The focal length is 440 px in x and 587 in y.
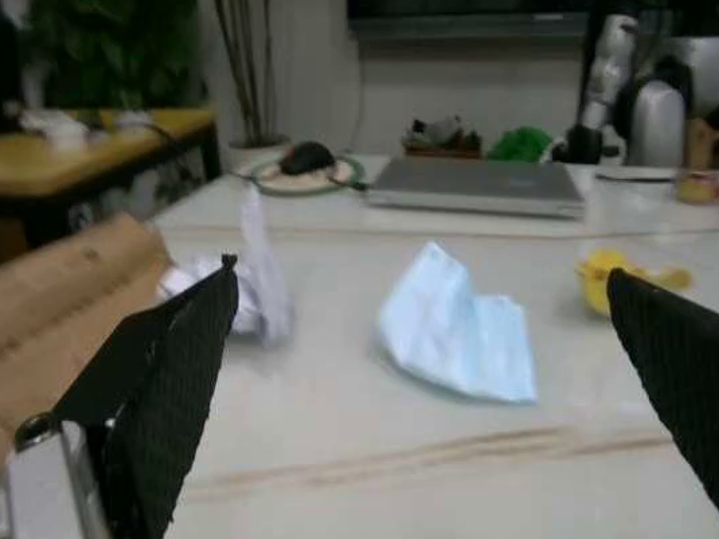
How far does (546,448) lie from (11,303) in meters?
0.393

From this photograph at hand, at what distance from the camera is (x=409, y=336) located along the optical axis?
14.22 inches

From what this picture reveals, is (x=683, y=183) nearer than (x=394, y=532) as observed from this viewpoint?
No

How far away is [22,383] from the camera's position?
30.3 centimetres

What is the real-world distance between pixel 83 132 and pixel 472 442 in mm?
1334

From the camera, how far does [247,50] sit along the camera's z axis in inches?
93.47

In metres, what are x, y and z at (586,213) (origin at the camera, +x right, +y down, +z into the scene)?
(0.333, -0.062, 0.622)

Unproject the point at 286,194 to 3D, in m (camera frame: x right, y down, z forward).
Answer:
(-0.121, -0.095, 0.742)

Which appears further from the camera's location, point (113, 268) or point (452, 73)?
point (452, 73)

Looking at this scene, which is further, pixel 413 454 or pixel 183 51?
pixel 183 51

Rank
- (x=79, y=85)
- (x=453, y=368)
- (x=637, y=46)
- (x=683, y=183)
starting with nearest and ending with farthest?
(x=453, y=368)
(x=683, y=183)
(x=637, y=46)
(x=79, y=85)

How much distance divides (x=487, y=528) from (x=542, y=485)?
1.87 inches

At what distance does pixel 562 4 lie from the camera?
6.667 ft

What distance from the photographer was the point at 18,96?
1454mm

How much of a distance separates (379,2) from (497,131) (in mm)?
824

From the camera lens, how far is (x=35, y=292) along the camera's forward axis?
1.107 feet

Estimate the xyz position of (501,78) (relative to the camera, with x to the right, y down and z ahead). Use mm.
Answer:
(770, -770, 2318)

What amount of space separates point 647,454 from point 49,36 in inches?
108.65

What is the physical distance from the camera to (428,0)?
217.5 cm

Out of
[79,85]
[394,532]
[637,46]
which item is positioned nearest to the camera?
[394,532]

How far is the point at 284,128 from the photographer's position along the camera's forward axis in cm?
271.3

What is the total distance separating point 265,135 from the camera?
8.464 feet

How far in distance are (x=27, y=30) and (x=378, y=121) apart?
178.7 centimetres
